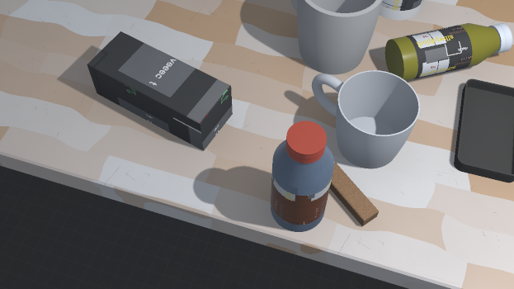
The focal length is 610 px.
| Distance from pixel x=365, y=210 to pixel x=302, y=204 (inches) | 2.9 |
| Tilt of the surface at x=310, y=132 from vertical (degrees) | 90 |
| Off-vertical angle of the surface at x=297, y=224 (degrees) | 0 |
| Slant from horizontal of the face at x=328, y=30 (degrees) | 89 |
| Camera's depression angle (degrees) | 58 |
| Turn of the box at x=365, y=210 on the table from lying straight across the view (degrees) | 55 |
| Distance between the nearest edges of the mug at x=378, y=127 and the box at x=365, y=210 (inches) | 0.5 |
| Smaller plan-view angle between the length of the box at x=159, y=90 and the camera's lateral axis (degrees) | 31 |
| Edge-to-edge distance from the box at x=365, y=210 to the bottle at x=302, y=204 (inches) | 0.4 |
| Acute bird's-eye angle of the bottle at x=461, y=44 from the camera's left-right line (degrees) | 15 |
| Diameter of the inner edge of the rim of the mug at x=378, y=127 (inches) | 2.7 |
